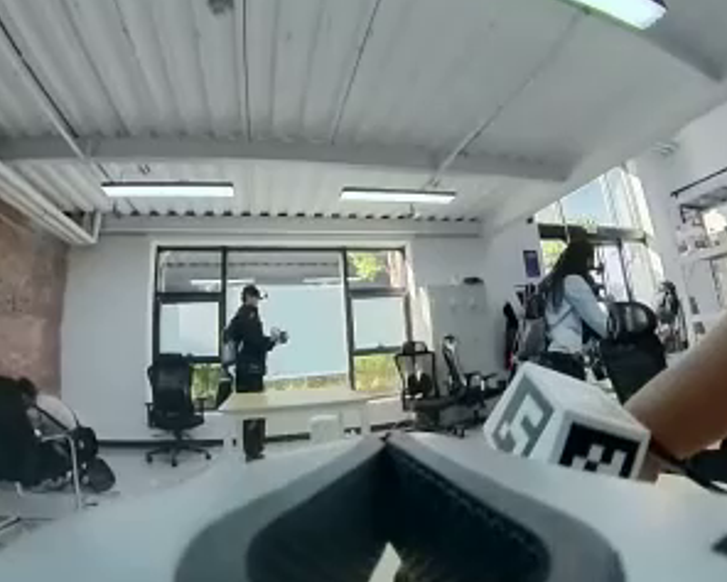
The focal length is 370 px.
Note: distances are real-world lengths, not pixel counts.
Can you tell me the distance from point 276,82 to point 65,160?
71.58 inches

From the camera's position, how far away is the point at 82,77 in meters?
1.785

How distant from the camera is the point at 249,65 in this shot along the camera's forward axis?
6.829ft

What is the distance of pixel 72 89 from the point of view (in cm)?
185.3

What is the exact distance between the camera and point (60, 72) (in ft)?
5.525

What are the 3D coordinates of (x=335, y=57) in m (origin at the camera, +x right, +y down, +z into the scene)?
(-0.202, -1.521, 2.156)

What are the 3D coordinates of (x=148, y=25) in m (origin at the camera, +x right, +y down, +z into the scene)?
(-1.205, -1.419, 1.596)

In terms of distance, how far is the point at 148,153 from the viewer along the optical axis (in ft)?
8.581

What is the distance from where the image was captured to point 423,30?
6.618 ft

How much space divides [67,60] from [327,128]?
1970mm

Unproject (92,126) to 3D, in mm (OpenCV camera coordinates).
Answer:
(-1996, -1150, 2235)

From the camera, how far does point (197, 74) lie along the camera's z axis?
206.7 centimetres

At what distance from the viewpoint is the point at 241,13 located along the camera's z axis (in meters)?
1.677

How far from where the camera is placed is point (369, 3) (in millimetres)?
1762
